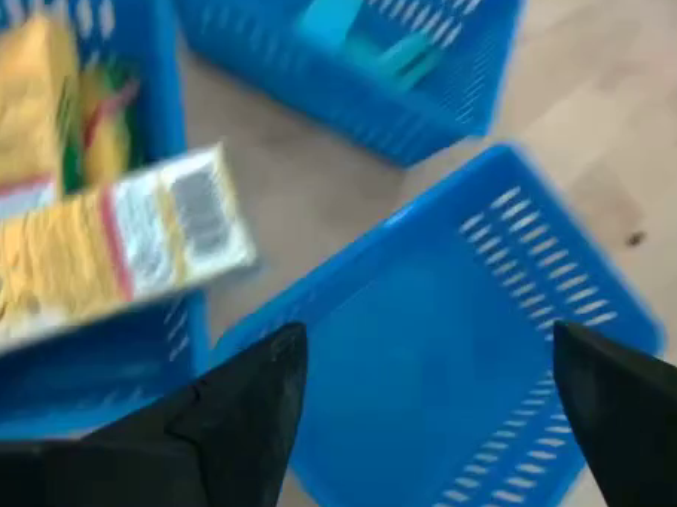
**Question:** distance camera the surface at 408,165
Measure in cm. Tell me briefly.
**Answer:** Looks like 25.0 cm.

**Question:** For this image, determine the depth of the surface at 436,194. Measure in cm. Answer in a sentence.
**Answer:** I'd say 18.4 cm.

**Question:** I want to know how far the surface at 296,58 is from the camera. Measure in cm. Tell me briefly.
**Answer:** 20.6 cm, roughly.

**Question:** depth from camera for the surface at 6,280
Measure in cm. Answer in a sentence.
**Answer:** It's roughly 13.7 cm from the lens.

